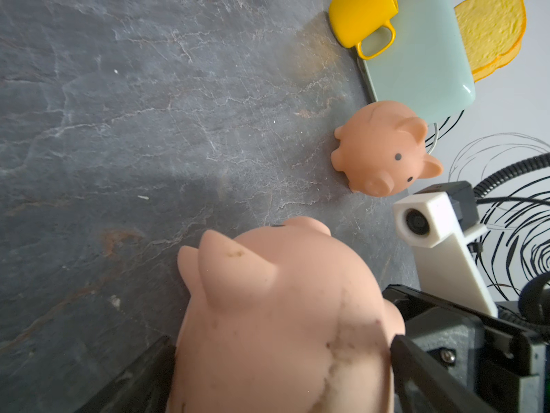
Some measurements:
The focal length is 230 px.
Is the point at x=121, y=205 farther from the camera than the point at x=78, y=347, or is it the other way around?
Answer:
point at x=121, y=205
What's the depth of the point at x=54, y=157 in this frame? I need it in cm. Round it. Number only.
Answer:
11
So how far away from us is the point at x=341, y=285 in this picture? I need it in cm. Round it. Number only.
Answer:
9
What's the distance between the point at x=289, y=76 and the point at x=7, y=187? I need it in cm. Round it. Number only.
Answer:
26
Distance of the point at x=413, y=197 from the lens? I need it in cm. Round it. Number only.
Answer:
16
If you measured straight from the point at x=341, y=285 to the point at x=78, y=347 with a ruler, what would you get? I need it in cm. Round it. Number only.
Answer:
12
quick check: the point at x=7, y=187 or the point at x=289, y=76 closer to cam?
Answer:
point at x=7, y=187
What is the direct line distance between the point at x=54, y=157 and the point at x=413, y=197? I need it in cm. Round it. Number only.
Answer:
21
